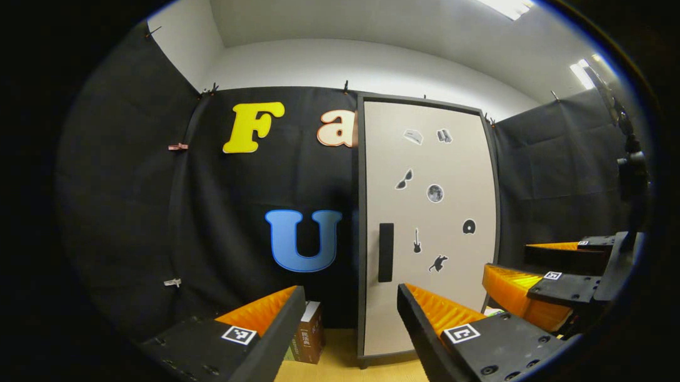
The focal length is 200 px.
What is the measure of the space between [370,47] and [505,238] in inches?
74.33

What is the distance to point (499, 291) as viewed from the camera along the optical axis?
0.093 meters

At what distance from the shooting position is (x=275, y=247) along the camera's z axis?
0.777m

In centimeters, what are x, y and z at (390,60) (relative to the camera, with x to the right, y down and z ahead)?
(36.5, -113.1, 117.5)

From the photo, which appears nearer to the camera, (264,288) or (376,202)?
(376,202)

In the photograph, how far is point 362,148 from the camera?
445 millimetres

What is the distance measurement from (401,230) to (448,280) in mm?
198

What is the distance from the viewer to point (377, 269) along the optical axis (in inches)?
15.74

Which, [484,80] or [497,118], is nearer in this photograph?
[497,118]

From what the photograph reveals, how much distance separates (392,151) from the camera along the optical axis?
43.9 cm

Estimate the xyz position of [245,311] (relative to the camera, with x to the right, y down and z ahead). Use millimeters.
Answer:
(-60, 85, 94)

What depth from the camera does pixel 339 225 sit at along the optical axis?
33.29 inches

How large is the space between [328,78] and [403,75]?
0.565 metres

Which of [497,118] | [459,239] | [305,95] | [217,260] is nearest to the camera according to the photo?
[459,239]

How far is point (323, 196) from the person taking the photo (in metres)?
0.856

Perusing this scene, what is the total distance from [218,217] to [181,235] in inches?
8.34

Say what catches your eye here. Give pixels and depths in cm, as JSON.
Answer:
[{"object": "brown box", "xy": [309, 341], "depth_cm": 40.2}]

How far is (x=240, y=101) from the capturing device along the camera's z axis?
86.5 centimetres
